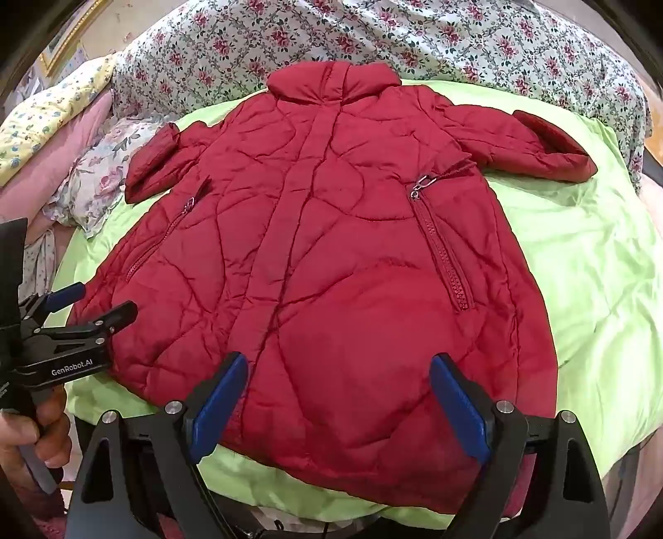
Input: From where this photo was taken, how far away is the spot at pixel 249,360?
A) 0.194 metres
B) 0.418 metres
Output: A
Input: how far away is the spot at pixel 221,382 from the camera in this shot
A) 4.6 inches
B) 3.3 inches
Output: B
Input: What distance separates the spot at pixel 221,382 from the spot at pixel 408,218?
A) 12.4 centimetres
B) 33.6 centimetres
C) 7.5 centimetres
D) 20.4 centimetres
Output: D
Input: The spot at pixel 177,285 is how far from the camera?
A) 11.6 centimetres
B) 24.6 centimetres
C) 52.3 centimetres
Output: B
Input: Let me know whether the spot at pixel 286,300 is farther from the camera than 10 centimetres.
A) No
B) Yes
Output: B
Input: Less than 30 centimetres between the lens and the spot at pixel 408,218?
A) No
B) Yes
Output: B
